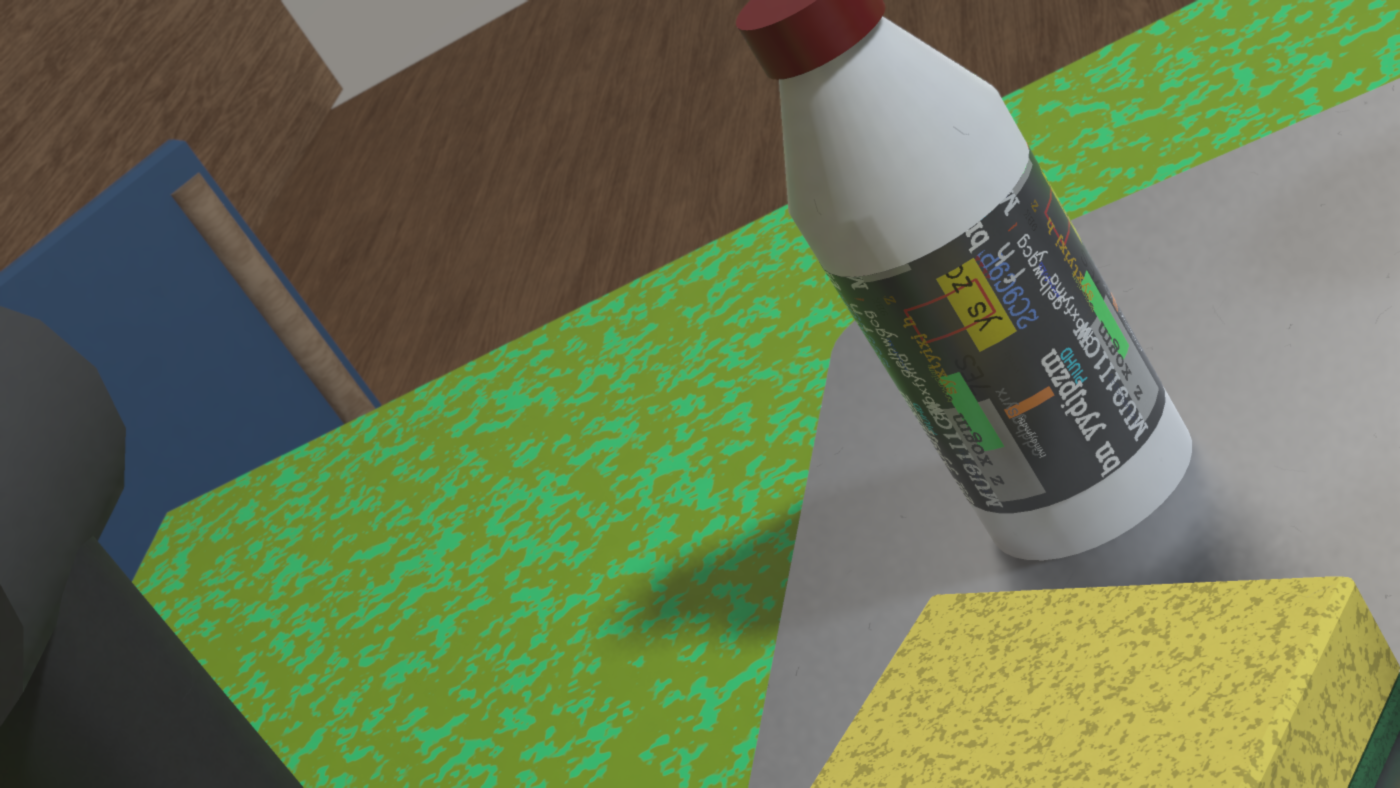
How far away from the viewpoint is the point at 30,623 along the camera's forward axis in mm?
401

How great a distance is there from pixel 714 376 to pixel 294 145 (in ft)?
14.773

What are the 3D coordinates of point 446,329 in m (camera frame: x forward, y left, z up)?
(3.698, 0.408, 0.104)

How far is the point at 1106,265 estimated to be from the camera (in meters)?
0.639

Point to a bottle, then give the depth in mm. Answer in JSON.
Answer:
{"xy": [967, 279], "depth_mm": 499}

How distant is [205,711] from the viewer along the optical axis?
444mm

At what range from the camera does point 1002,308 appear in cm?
50.3

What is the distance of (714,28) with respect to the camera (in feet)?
13.856

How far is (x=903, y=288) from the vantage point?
50.2cm

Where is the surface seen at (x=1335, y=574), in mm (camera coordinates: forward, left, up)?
(476, -132, -37)

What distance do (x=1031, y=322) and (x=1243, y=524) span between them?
6.5cm

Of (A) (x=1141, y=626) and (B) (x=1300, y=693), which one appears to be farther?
(A) (x=1141, y=626)

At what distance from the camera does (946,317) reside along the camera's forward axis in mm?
504

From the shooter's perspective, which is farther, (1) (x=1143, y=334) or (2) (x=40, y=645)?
(1) (x=1143, y=334)

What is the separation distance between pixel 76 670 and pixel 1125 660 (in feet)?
0.644

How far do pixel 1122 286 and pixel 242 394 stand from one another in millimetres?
1243

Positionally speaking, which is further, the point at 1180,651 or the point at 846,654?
the point at 846,654

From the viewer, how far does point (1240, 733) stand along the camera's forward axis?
40.3 centimetres
